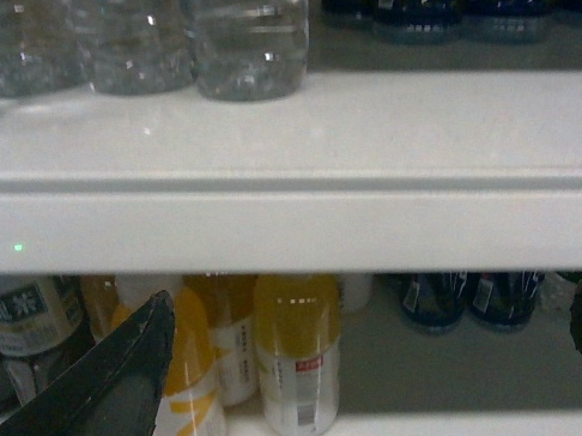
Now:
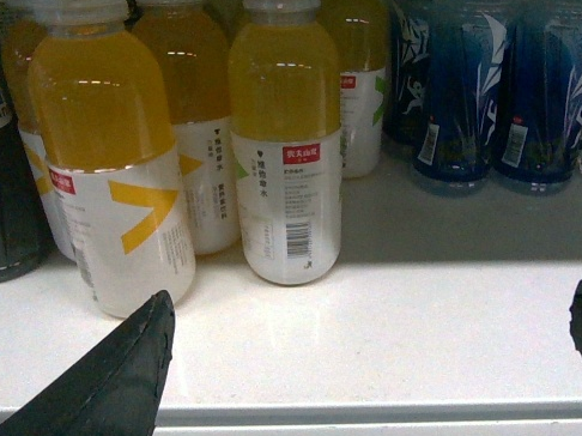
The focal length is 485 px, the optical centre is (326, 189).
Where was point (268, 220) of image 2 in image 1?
[284, 403]
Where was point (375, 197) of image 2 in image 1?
[369, 334]
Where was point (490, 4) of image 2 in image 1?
hidden
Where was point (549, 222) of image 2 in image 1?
[511, 365]
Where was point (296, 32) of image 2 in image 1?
[306, 280]
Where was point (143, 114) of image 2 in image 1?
[193, 352]
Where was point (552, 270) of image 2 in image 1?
[509, 421]
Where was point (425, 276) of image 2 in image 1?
[407, 428]
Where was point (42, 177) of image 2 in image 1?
hidden
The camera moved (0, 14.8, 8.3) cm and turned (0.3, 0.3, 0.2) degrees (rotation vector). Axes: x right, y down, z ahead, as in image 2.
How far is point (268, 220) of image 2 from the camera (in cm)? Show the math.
In image 1: (284, 403)
Lens distortion: small
Without the rotation = (284, 403) rotated by (-0.3, -0.3, -0.2) degrees = (282, 406)
Shift in y = 406 − 220 = 186 px
Pixels from centre = 406 − 189 = 217 px
Depth = (focal length × move down − pixels from centre × move ahead) / shift = (485 × 14.8 − 217 × 8.3) / 186 = (7178 − 1801.1) / 186 = 5376.9 / 186 = 28.9 cm
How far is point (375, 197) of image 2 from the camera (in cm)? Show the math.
In image 1: (369, 334)
Lens distortion: small
Without the rotation = (369, 334) rotated by (-0.3, -0.3, -0.2) degrees = (367, 337)
Shift in y = 337 − 197 = 140 px
Pixels from centre = 337 − 189 = 148 px
Depth = (focal length × move down − pixels from centre × move ahead) / shift = (485 × 14.8 − 148 × 8.3) / 140 = (7178 − 1228.4) / 140 = 5949.6 / 140 = 42.5 cm
